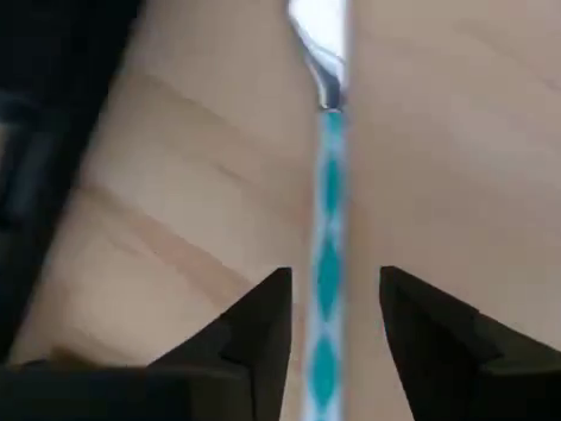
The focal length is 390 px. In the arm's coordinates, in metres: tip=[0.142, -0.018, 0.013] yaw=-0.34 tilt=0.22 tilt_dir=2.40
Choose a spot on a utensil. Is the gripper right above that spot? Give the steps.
Utensil: pixel (327, 225)
Spot straight below the gripper: (345, 254)
Gap right in the image ≈ -0.006 m
Gap up in the image ≈ 0.009 m
Image right, in the arm's axes = (cos(yaw), sin(yaw)) = (cos(-0.34), sin(-0.34)) = (0.943, -0.333)
Image up, in the arm's axes = (-sin(yaw), cos(yaw)) = (0.333, 0.943)
Move = gap right × image right + gap up × image up = -0.006 × (0.943, -0.333) + 0.009 × (0.333, 0.943) = (-0.003, 0.010) m
New position = tip + move = (0.142, -0.018) + (-0.003, 0.010) = (0.139, -0.008) m
Distance to move = √((-0.003)² + 0.010²) = 0.010 m
Lined up (within 0.02 m)? 0.010 < 0.02, so yes
